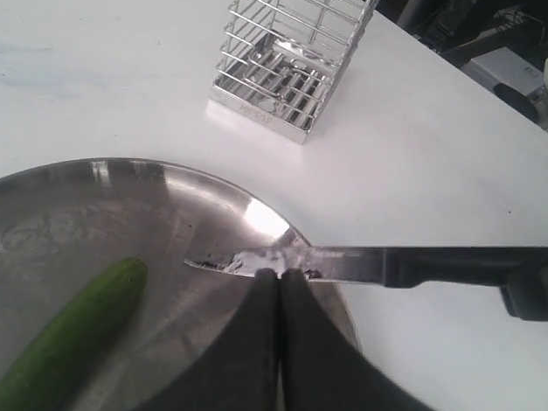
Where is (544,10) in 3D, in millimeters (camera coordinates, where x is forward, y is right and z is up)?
(2653, 1692, 1215)

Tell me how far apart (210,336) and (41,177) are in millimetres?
142

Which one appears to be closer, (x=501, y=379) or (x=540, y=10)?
(x=501, y=379)

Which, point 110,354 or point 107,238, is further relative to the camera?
point 107,238

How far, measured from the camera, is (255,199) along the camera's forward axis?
12.70 inches

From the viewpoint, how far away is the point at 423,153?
1.449ft

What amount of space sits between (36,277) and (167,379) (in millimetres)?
91

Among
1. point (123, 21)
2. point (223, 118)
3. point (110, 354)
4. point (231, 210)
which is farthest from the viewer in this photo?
point (123, 21)

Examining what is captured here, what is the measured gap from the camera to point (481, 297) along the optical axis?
0.33m

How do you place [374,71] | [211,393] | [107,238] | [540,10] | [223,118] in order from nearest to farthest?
[211,393] < [107,238] < [223,118] < [374,71] < [540,10]

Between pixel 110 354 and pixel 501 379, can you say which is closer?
pixel 110 354

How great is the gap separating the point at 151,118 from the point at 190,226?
0.370 feet

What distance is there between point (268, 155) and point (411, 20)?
2.28 meters

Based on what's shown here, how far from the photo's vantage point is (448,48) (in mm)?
2313

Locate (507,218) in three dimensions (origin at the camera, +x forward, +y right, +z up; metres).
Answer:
(0.410, 0.220, -0.012)

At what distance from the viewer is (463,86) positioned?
57.6 cm

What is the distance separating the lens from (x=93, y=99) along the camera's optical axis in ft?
1.13

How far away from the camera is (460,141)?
48.0cm

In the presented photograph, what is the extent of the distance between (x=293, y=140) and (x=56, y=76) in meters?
0.20

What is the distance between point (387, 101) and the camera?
488 mm

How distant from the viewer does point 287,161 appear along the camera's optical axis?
369 mm

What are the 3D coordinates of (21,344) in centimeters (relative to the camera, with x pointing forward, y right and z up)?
(21.3, -12.2, -6.7)

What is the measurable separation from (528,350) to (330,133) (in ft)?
0.78
